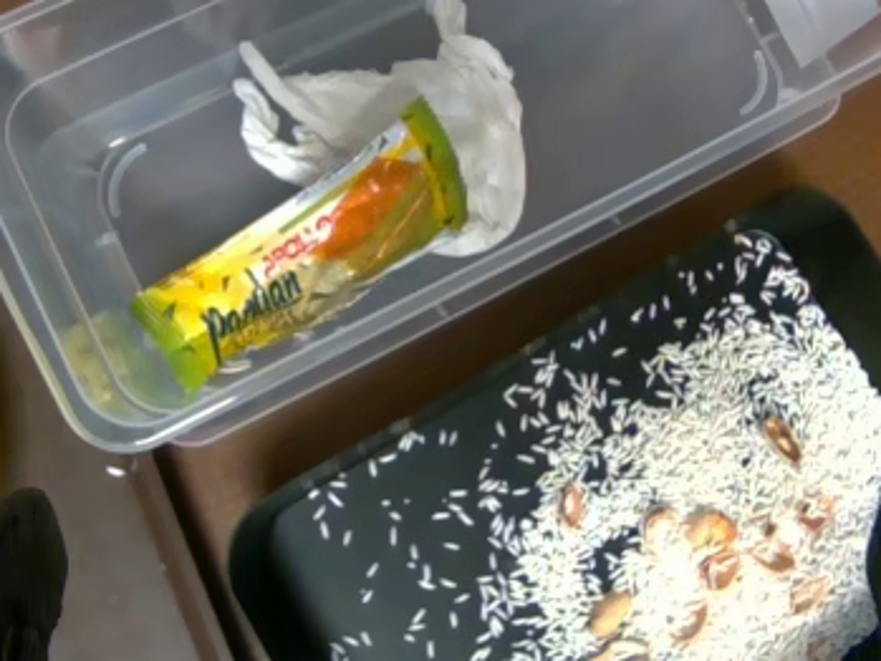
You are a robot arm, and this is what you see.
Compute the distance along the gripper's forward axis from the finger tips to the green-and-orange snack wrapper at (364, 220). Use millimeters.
207
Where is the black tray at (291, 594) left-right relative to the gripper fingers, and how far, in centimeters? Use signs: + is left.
6.2
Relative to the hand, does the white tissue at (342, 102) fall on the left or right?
left
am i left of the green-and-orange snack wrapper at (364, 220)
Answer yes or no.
no
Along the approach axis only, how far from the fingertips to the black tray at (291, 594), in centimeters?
16.0
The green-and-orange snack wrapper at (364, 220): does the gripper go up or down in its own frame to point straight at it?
down
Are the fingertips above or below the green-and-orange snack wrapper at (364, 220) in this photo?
below
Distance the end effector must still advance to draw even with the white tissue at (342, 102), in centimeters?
24.2
